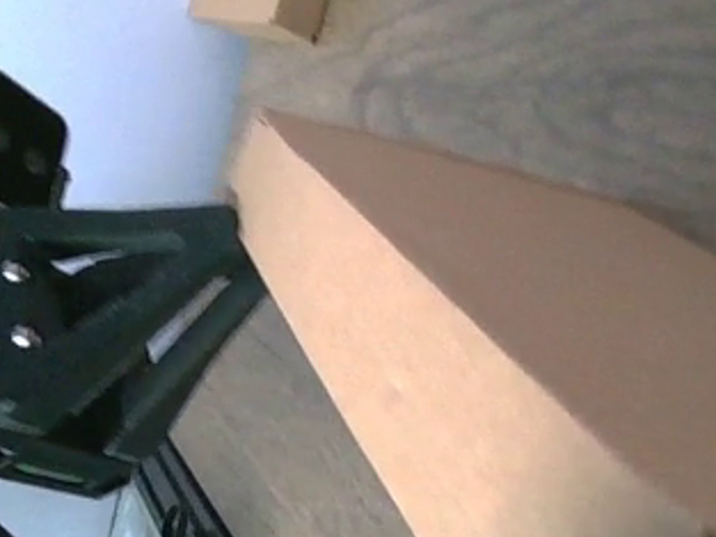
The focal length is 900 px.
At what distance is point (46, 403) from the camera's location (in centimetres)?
23.6

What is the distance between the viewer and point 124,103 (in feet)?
2.38

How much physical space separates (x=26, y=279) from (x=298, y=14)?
35.1cm

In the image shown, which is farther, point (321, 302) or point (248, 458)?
point (248, 458)

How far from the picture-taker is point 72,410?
24.2 centimetres

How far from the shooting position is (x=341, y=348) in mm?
173

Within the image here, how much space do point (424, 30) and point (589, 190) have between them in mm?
166

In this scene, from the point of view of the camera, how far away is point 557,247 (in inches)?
7.96

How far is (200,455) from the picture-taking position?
63.0cm

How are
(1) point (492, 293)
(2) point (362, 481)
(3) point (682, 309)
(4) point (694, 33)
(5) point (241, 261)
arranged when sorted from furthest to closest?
(2) point (362, 481) > (4) point (694, 33) > (5) point (241, 261) > (3) point (682, 309) > (1) point (492, 293)

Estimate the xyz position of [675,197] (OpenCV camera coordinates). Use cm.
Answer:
(10.2, -2.3, 28.7)

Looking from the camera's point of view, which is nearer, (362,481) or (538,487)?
(538,487)

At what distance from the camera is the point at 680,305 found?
187 millimetres

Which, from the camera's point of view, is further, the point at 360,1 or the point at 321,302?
the point at 360,1

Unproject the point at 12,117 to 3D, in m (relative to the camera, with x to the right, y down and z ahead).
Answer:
(-0.114, -0.050, 0.300)

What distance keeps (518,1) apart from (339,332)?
10.08 inches

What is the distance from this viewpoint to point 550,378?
119 mm

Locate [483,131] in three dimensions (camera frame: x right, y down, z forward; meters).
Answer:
(0.055, -0.059, 0.391)

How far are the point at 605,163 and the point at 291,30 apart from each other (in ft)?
0.97

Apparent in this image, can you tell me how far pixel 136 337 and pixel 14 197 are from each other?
0.288 feet

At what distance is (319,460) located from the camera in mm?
471

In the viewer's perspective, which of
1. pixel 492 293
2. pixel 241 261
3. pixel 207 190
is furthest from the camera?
pixel 207 190

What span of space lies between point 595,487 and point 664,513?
0.01 m
